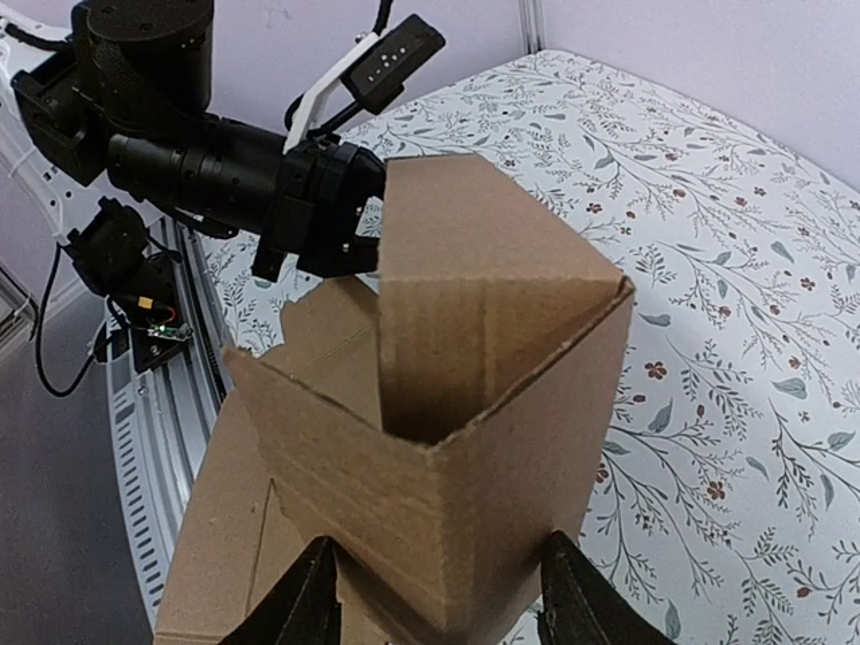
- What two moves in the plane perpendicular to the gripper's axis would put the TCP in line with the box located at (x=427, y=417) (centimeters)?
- 0.2 centimeters left and 3.4 centimeters up.
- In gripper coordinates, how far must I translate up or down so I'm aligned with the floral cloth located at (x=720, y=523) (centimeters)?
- 13.9 centimeters down.
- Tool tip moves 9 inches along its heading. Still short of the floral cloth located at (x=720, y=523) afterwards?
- nope
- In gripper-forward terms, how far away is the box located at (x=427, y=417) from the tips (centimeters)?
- Approximately 0.8 centimeters.
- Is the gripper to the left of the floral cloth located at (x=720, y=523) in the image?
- yep
